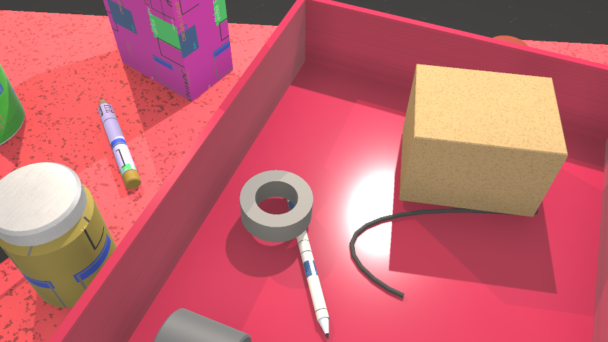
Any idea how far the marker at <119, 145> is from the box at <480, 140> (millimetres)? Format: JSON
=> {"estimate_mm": 291}
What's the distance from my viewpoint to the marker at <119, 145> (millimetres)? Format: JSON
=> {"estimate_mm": 463}
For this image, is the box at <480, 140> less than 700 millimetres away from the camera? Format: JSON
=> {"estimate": true}
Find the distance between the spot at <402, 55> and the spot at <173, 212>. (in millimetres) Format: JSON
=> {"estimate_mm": 258}
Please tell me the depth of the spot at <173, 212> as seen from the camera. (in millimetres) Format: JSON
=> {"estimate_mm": 371}
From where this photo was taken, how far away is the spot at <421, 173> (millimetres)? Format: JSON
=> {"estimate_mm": 407}
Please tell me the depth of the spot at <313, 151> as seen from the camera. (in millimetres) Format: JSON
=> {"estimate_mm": 474}
